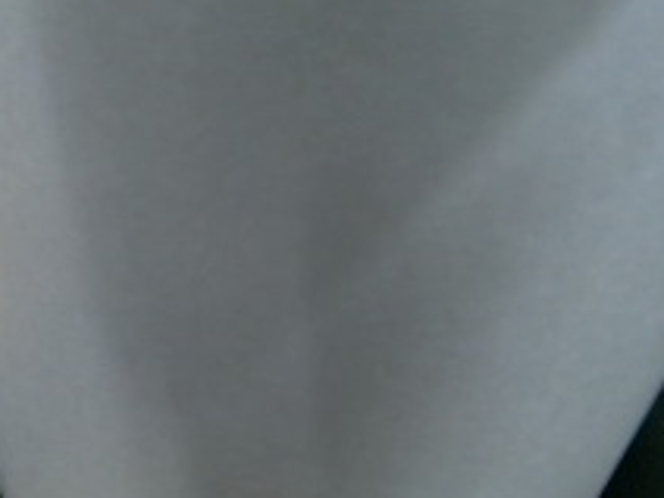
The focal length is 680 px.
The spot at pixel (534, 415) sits 2.2 inches from the camera.
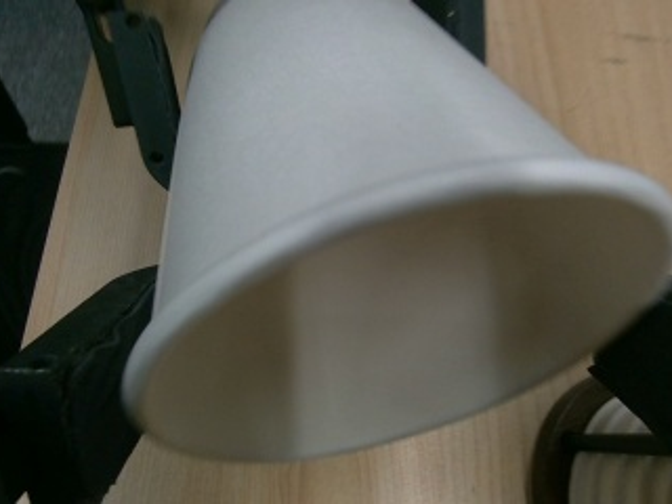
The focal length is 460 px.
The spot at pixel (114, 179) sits 8.7 inches from the camera.
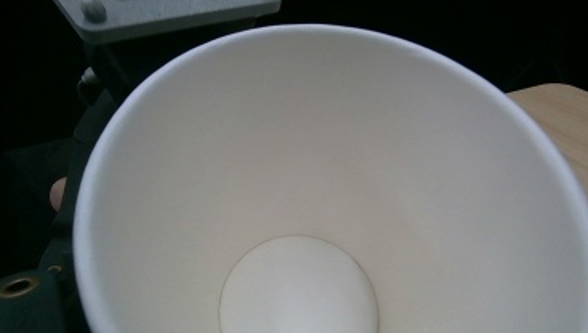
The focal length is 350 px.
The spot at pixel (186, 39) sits 4.7 inches from the camera.
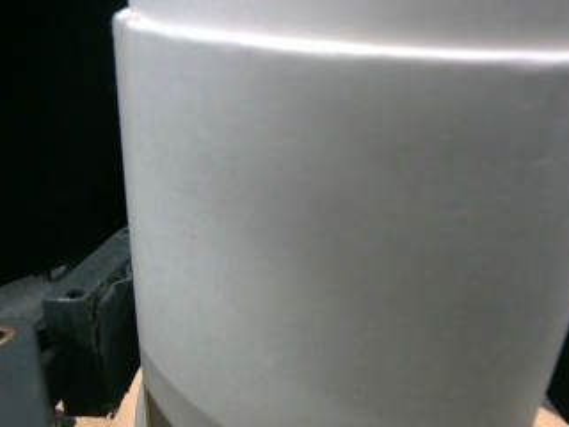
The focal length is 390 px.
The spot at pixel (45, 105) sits 46.6 inches from the camera.
